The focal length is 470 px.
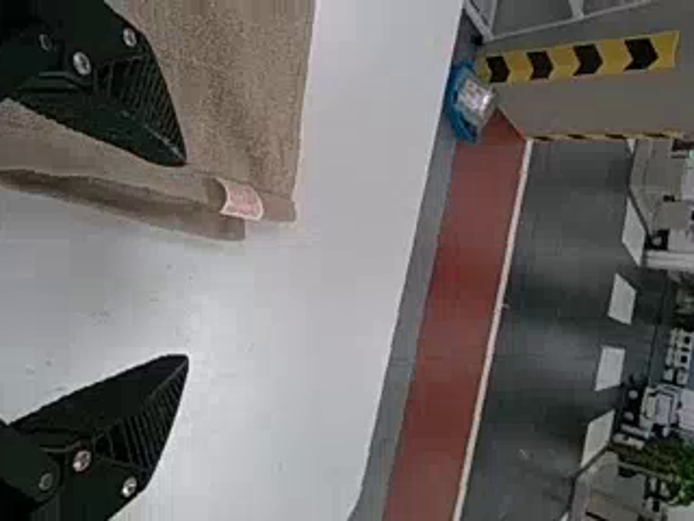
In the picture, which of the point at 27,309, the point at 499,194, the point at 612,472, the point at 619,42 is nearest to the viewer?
the point at 27,309

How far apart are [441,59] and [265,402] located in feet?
1.084

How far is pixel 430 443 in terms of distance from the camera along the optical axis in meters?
2.329

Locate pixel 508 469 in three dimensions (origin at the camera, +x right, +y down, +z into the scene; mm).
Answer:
(1186, 1535, 3402)

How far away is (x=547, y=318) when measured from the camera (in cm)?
367.7

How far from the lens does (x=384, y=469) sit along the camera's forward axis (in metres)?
2.015

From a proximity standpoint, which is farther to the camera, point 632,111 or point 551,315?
point 551,315

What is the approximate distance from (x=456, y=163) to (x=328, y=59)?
193.5 centimetres

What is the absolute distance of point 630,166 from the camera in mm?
5645

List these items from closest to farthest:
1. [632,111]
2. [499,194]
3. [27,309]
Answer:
[27,309] → [632,111] → [499,194]

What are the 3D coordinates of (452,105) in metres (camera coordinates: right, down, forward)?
(0.437, -0.644, 1.935)

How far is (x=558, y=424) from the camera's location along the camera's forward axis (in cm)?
445.4

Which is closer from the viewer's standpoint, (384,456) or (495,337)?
(384,456)

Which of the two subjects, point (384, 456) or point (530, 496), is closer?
point (384, 456)

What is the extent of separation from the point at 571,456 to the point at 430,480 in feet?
11.852

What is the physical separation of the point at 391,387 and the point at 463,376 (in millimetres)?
715

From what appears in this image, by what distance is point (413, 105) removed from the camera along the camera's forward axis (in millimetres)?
403

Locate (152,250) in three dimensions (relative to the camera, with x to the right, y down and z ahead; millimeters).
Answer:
(-100, -5, 245)

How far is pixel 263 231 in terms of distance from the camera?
298 millimetres

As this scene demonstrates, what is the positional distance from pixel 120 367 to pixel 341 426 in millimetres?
200

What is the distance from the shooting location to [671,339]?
38.999ft

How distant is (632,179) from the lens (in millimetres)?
5776

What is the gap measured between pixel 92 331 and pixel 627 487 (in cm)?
915.0
